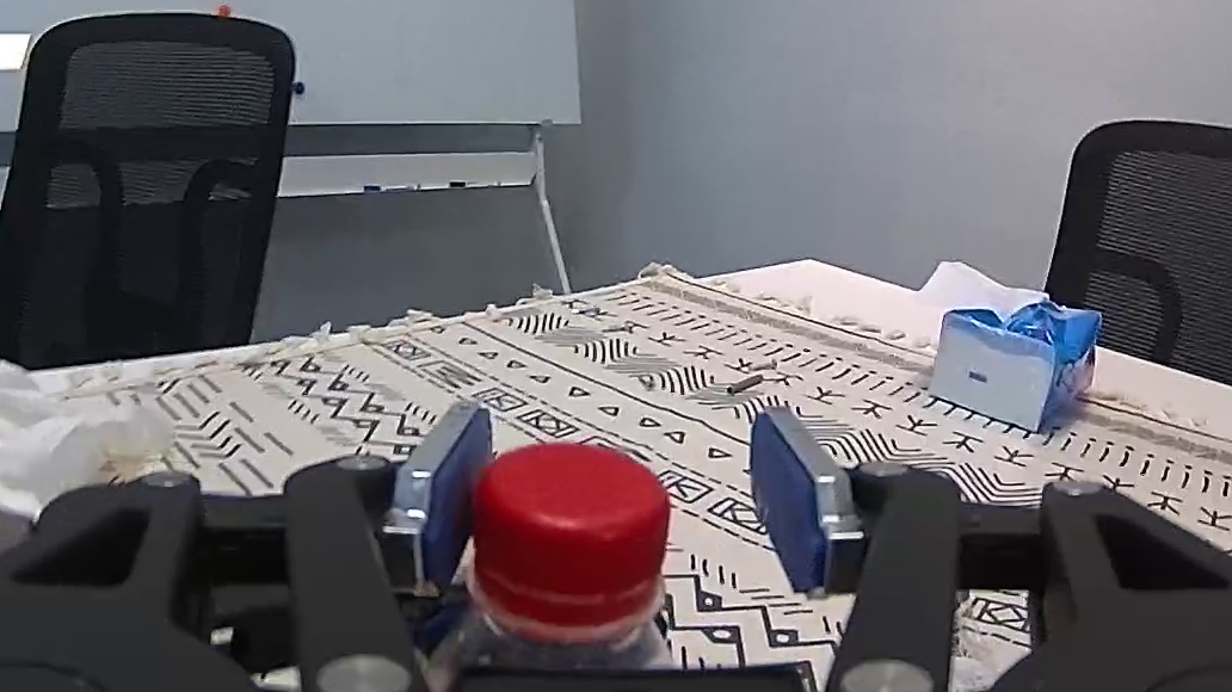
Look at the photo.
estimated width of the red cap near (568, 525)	1 in
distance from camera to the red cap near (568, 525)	4 in
